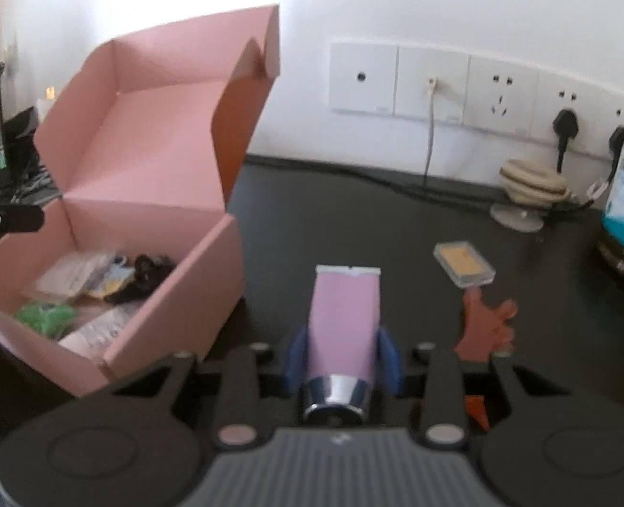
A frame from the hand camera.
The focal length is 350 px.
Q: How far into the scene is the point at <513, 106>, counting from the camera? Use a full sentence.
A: In camera coordinates, the point at <513, 106> has a depth of 0.338 meters.
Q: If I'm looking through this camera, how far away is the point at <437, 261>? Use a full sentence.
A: Looking through the camera, the point at <437, 261> is about 0.257 meters away.
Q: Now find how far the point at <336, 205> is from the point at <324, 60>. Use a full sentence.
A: The Euclidean distance from the point at <324, 60> to the point at <336, 205> measures 0.208 meters.
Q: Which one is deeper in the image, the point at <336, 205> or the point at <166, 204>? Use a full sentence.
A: In terms of distance to the camera, between the point at <166, 204> and the point at <336, 205> the larger belongs to the point at <336, 205>.
